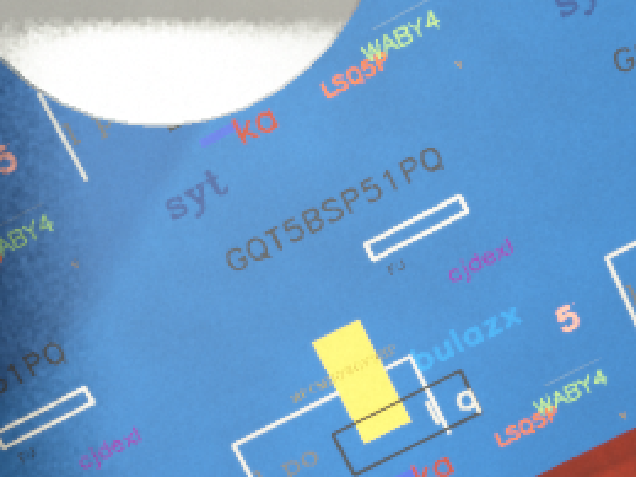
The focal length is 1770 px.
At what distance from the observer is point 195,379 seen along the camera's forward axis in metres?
0.310

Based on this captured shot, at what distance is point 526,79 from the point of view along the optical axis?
0.304 m

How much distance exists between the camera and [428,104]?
0.302 m

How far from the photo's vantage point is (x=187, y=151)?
0.976 ft

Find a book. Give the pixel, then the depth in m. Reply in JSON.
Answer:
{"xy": [234, 279], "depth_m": 0.306}

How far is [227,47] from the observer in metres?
0.246

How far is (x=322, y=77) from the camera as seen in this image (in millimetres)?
298
